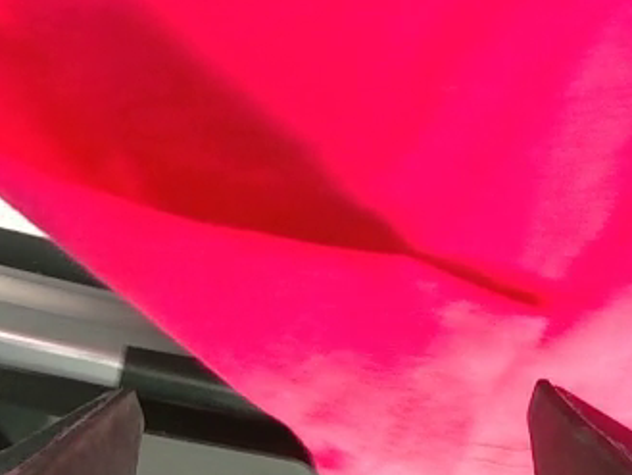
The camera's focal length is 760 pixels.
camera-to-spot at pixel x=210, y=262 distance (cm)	13.7
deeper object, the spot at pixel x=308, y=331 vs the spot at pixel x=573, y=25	spot at pixel x=308, y=331
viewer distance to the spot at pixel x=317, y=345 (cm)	15.0
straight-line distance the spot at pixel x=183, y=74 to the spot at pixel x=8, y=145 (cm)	3.1
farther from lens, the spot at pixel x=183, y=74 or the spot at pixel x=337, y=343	spot at pixel x=337, y=343
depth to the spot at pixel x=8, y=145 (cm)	12.5
